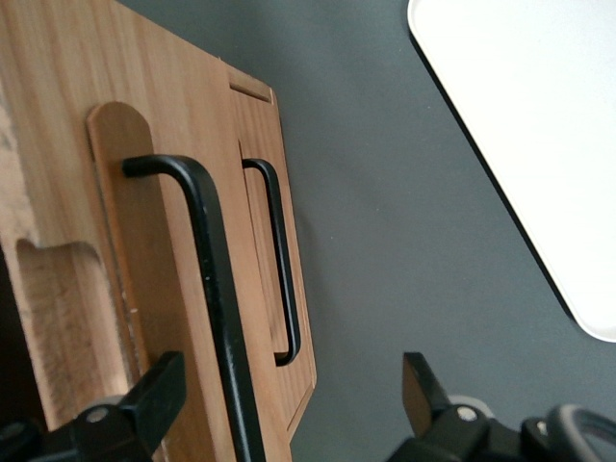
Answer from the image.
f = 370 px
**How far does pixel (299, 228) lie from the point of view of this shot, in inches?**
16.6 in

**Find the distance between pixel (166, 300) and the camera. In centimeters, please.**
16.9 cm

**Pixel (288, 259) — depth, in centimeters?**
29.6 cm

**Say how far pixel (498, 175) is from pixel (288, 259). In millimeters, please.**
218 mm

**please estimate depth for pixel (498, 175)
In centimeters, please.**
35.3 cm

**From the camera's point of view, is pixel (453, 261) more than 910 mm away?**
no

